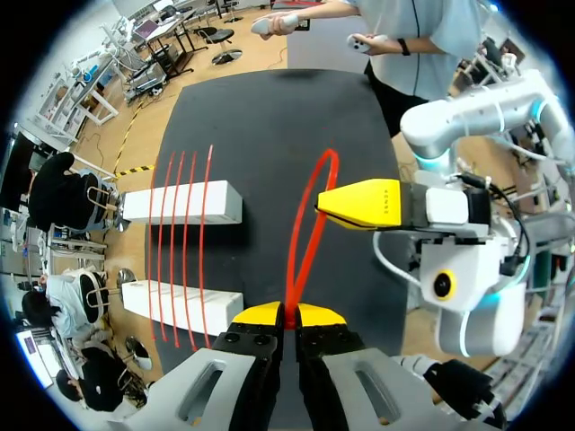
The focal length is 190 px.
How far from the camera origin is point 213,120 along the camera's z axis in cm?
47.1

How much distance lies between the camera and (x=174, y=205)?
12.30 inches

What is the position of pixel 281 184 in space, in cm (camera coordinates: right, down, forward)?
(-2.4, -8.6, 43.4)

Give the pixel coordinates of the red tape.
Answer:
(291, 297)

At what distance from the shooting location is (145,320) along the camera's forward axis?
1104 millimetres

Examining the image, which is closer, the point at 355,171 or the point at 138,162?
the point at 355,171

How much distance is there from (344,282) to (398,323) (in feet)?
0.642

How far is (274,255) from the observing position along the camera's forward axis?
0.408 m

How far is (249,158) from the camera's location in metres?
0.446

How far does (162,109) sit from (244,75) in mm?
1714

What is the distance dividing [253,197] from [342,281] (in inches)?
10.90

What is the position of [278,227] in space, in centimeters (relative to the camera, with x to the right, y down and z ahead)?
(-2.8, 1.2, 41.8)

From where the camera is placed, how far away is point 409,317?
3.523 ft

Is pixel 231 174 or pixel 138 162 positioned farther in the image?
pixel 138 162

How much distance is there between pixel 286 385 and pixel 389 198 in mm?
504

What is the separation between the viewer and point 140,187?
1.308m

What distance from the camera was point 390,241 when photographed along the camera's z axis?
0.409 metres
